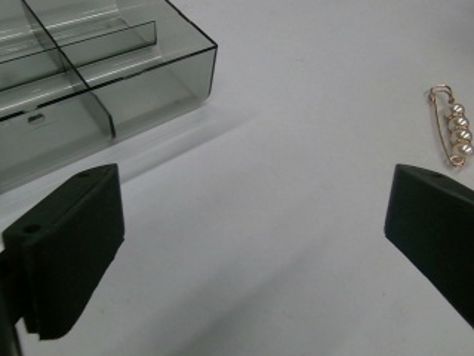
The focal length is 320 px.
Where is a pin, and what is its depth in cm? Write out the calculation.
Position in the image: (455, 129)
Edge pixels: (437, 129), (468, 120)
Size in pixels = √((468 − 437)² + (129 − 120)²) = 32 px
Physical size ≈ 2.2 cm
Depth = focal length × physical size / size in pixels = 320 × 2.2 / 32 = 22.0 cm
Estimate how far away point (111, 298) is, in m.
0.130
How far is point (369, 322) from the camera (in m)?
0.139
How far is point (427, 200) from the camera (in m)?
0.081
